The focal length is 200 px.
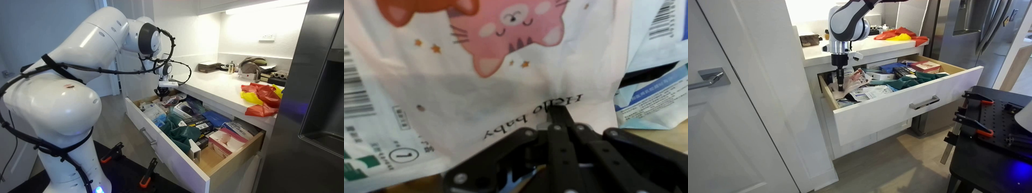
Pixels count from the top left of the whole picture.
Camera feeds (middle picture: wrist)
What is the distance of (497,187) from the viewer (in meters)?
0.091

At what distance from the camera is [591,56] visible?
0.139 meters

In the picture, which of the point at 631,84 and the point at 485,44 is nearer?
the point at 485,44

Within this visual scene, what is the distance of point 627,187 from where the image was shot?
0.234 feet

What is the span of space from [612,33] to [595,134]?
6.8 centimetres

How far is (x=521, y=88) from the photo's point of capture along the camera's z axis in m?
0.142

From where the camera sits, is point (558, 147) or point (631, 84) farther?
point (631, 84)

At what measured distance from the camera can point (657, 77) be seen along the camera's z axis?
0.564 feet

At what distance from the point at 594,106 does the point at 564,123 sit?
48 millimetres

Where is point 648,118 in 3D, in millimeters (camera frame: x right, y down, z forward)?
(133, 22, 203)

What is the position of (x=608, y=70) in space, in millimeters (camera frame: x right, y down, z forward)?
(66, -19, 144)

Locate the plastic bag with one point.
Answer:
(495, 82)

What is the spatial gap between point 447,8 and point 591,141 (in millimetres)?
104

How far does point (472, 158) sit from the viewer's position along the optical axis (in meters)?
0.098

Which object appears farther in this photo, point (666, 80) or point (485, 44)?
point (666, 80)

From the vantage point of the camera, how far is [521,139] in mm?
114

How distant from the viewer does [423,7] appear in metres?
0.108
